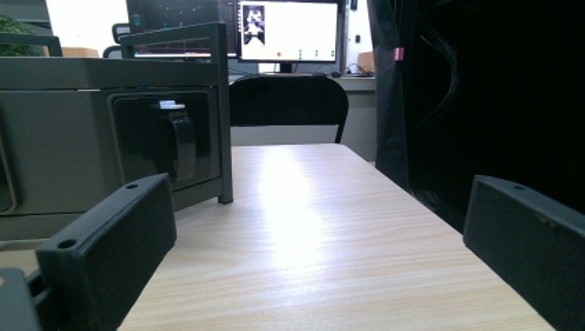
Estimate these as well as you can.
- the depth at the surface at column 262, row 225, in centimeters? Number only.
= 30.9
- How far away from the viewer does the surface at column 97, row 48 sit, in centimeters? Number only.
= 354.7
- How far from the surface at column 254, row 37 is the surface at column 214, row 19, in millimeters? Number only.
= 267
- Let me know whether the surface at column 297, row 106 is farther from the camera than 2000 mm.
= no
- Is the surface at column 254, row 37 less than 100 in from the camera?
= yes
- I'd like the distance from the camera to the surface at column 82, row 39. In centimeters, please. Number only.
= 351.3
